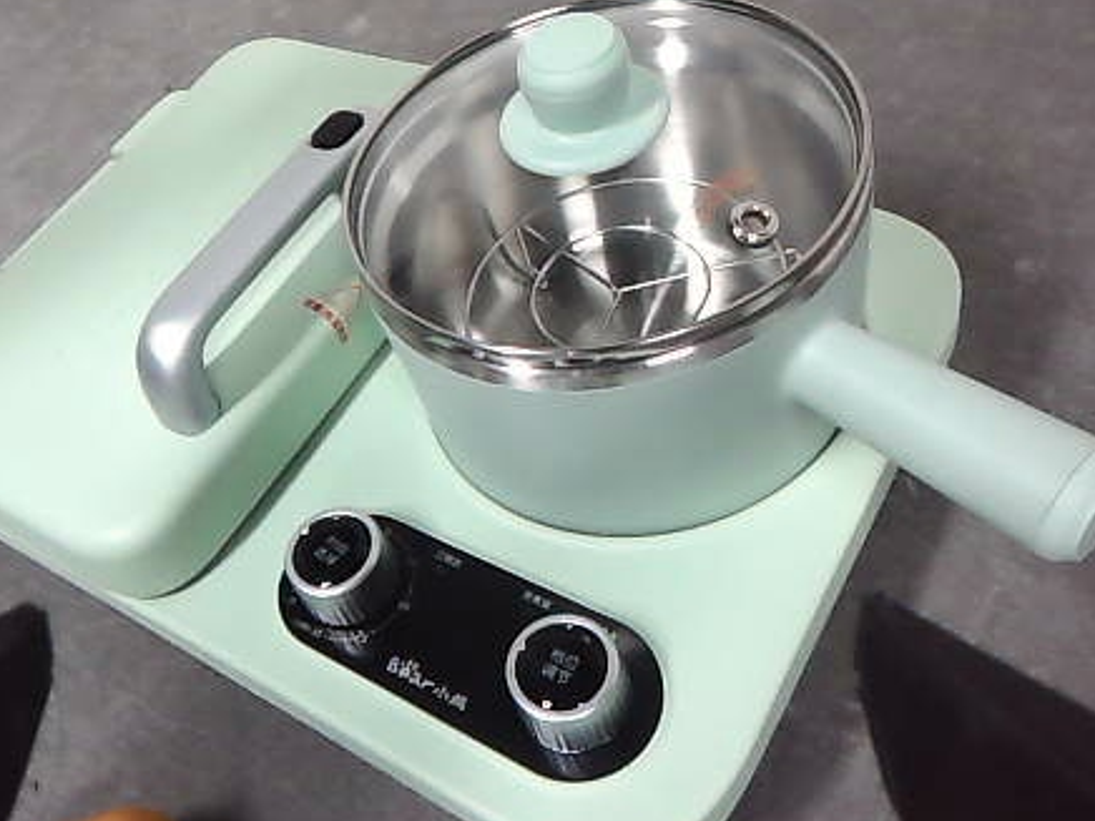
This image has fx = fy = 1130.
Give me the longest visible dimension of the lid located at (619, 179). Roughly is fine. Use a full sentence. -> In the real world, the longest dimension of the lid located at (619, 179) is about 0.15 meters.
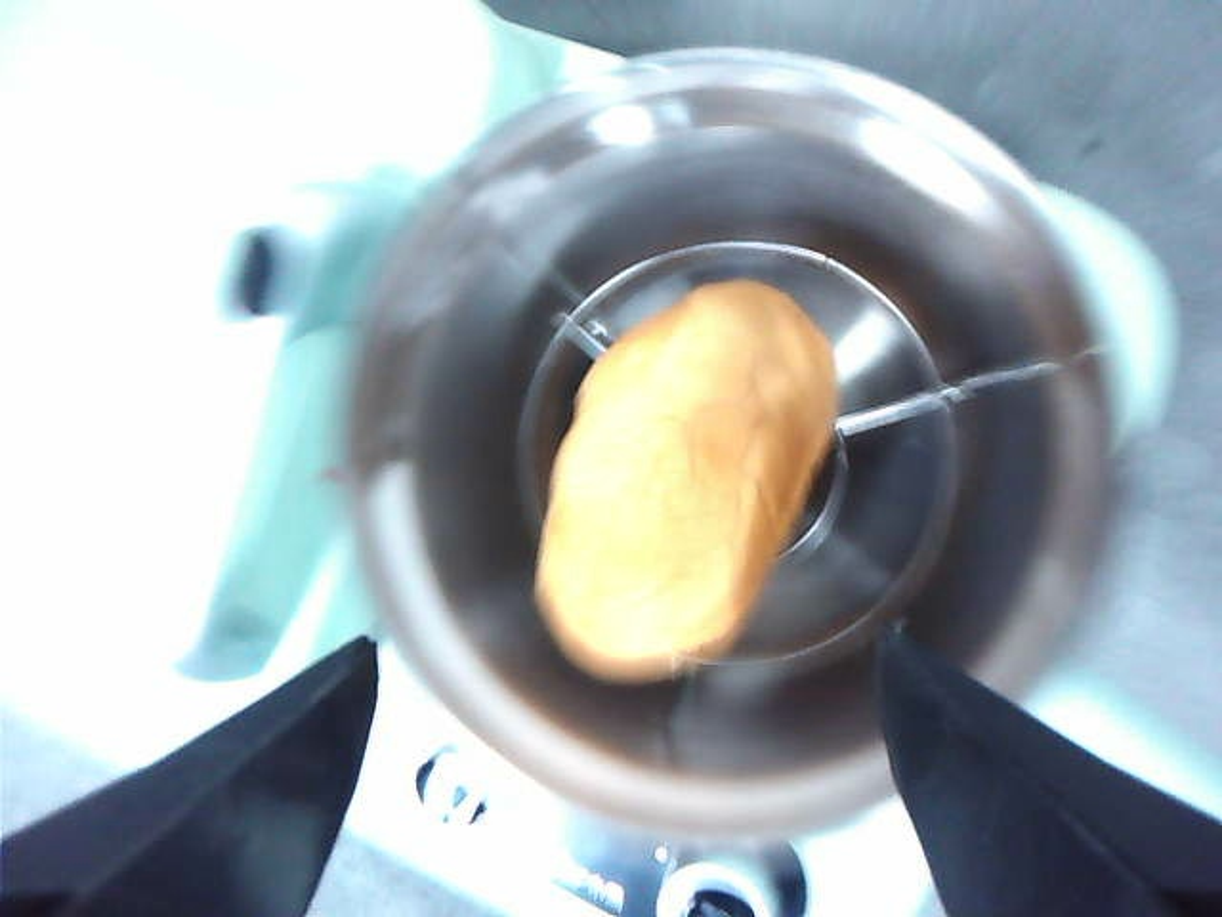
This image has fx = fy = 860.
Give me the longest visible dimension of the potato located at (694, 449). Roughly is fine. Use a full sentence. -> In the real world, the longest dimension of the potato located at (694, 449) is about 0.09 meters.
